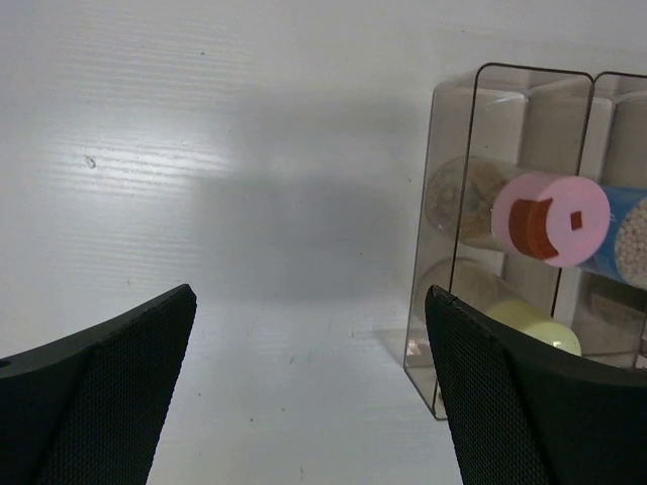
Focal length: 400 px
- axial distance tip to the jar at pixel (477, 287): 7 cm.
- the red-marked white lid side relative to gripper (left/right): Right.
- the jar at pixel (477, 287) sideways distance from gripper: Right 11 cm.
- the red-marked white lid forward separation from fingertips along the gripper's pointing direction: 5 cm.
